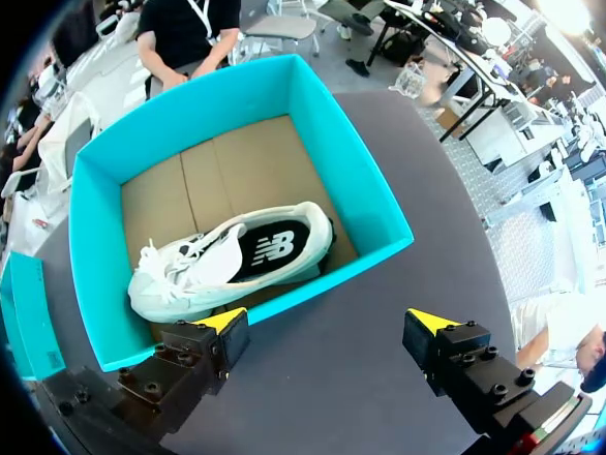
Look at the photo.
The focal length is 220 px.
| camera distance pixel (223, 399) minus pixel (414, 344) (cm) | 15.7 |
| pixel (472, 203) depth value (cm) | 38.1 |
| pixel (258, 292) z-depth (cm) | 29.2 |
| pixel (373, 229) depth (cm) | 24.5 |
